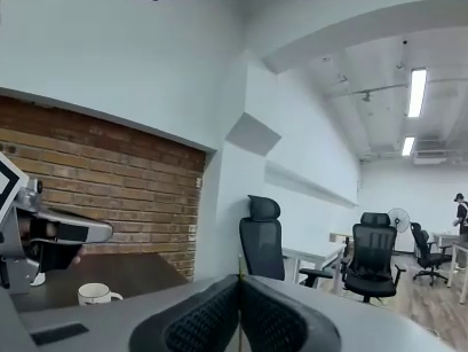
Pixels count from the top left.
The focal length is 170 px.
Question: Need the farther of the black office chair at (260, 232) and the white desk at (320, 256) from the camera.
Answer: Farther: the white desk

